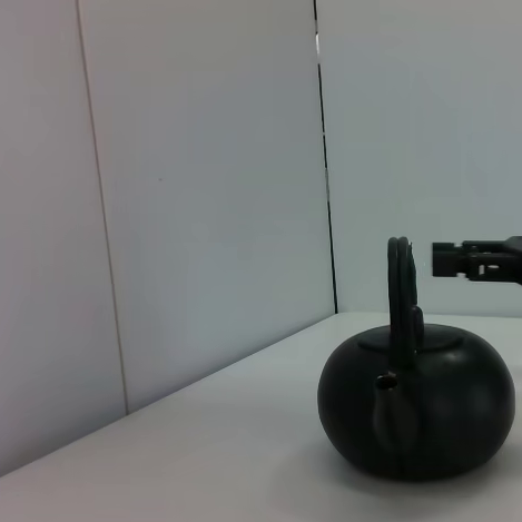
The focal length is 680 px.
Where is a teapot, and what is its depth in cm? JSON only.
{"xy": [417, 405], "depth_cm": 40.7}
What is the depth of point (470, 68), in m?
0.828
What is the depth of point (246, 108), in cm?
78.0
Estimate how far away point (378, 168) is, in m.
0.908
